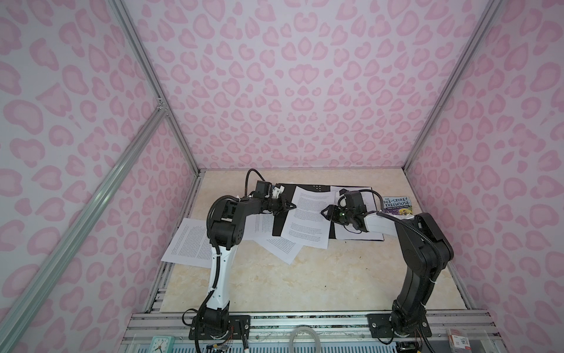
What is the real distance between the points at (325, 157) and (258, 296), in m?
0.763
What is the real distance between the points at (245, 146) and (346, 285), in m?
0.806
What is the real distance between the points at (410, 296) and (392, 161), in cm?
81.8
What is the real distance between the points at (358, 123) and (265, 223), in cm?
64.8
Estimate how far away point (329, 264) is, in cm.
89.4
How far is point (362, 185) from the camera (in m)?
1.160
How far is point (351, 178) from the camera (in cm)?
120.1
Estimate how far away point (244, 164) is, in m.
1.251
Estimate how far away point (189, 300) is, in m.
0.812
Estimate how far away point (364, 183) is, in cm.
116.9
